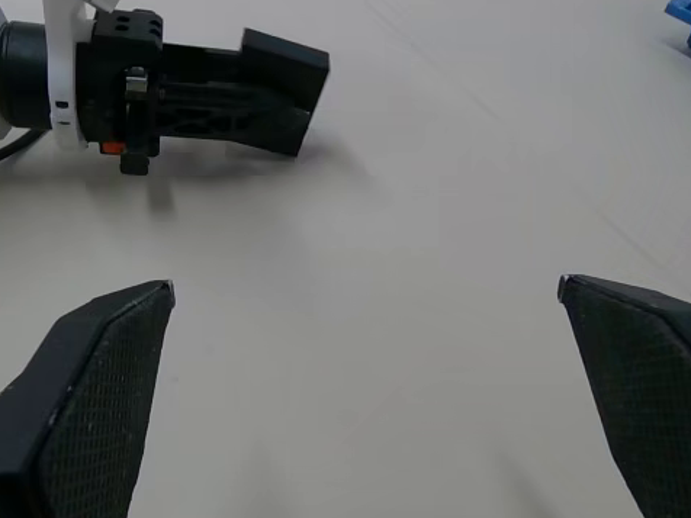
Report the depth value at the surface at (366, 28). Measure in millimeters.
434 mm
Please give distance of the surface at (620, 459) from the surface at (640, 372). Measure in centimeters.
1.5 cm
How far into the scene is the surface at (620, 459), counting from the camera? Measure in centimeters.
8.7 cm
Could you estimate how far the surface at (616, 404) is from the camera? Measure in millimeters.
89 mm
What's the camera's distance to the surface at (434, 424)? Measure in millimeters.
202 mm
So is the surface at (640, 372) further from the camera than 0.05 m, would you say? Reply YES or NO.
YES
